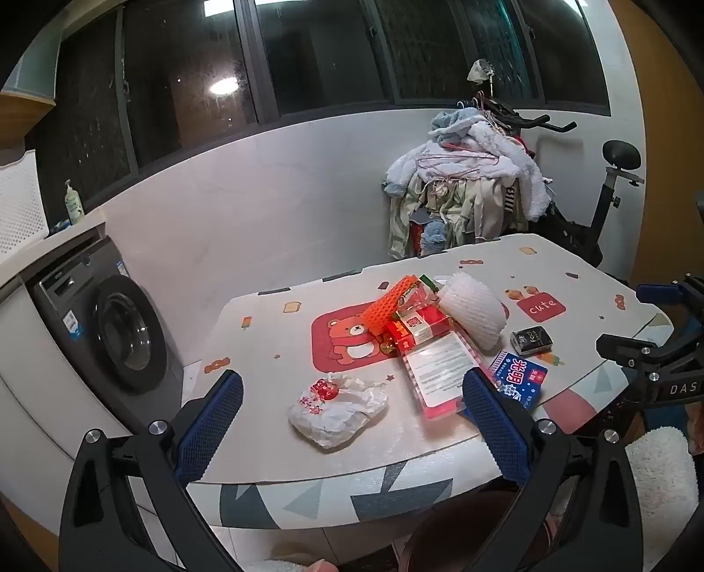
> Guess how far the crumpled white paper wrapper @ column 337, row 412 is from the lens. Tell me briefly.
The crumpled white paper wrapper @ column 337, row 412 sits about 32.8 cm away.
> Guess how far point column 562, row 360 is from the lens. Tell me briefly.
Point column 562, row 360 sits about 32.4 cm away.
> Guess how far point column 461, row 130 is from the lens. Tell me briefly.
Point column 461, row 130 sits about 101.1 cm away.
